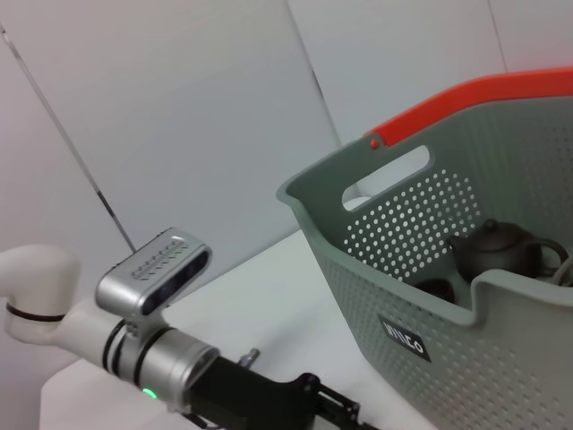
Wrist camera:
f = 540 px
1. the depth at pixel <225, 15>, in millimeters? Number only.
822
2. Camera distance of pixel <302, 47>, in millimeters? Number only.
877
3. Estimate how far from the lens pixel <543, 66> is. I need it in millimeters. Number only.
520
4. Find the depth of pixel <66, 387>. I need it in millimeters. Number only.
793
